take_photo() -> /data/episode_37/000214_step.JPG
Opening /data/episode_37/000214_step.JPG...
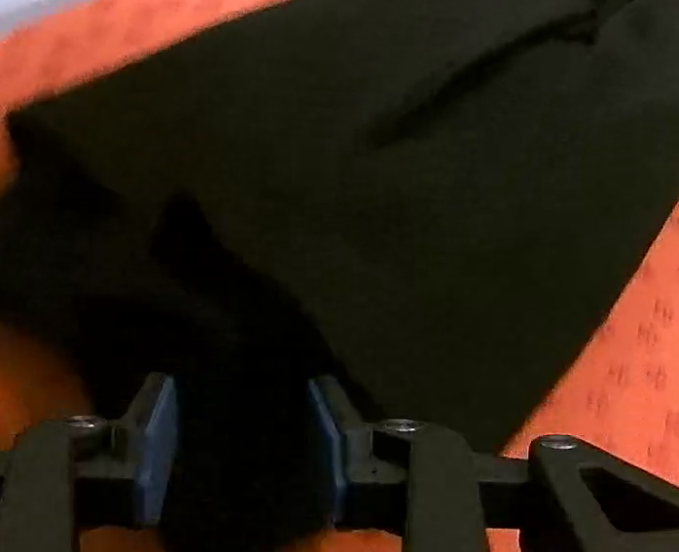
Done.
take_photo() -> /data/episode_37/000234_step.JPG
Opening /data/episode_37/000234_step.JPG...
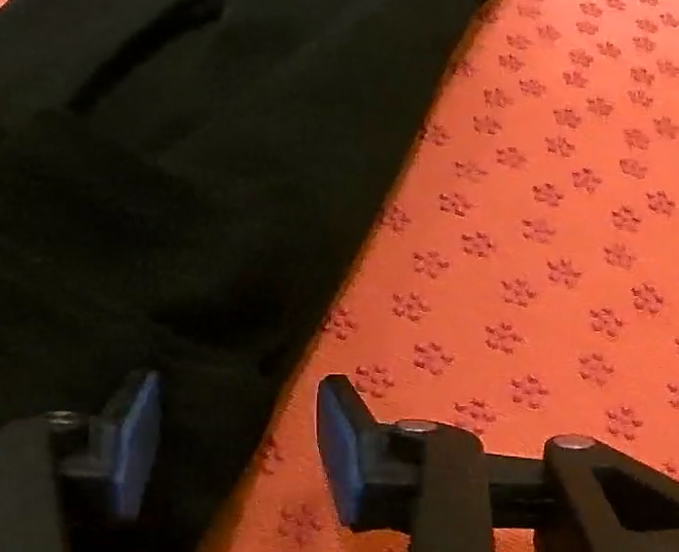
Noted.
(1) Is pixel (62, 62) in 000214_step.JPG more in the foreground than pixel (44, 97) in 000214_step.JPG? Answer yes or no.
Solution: No.
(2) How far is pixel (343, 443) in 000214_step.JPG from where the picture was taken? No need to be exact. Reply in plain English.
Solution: 4 inches from the camera.
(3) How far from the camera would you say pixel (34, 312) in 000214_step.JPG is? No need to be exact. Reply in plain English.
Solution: I'd estimate 8 inches.
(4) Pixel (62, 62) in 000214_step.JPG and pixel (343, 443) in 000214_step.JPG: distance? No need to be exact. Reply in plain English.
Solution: About 9 inches, straight-line.
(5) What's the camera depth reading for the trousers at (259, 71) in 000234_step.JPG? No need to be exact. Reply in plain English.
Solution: It's 10 inches away.
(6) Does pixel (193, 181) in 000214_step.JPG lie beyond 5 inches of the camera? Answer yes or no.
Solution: Yes.
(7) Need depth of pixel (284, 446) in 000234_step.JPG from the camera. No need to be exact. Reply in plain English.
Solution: It's about 7 inches away.
